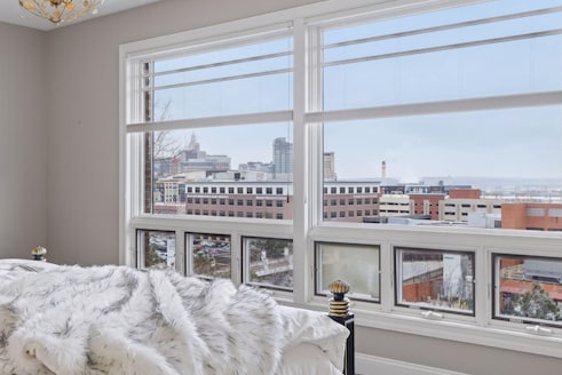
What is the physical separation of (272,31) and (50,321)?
2.84m

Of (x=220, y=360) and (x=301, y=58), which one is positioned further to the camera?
(x=301, y=58)

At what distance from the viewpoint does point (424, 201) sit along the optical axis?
3.50 metres

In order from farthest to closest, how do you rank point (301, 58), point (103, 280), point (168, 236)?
point (168, 236), point (301, 58), point (103, 280)

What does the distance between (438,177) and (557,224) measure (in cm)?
68

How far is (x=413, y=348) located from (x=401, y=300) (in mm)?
285

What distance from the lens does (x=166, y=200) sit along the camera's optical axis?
15.6 feet

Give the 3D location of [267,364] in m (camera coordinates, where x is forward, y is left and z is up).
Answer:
(1.79, 0.04, -0.54)

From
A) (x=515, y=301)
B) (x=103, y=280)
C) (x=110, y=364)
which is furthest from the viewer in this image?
(x=515, y=301)

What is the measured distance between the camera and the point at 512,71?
319cm

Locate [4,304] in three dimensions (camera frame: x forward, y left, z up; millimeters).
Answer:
(1781, 848, -359)

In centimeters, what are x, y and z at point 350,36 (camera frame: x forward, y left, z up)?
(375, -44, 96)

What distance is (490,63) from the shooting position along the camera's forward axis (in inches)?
128

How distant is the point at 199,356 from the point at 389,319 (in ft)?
6.95

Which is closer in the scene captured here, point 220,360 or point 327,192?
point 220,360

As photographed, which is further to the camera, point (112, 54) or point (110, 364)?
point (112, 54)

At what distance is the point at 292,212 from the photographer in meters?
3.96

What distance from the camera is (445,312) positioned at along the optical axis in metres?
3.41

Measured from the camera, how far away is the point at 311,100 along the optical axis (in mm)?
3872

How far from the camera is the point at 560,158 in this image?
120 inches

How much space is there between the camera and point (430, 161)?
3.46 meters

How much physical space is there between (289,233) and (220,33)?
1.53 m

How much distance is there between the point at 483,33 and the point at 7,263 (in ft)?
9.35
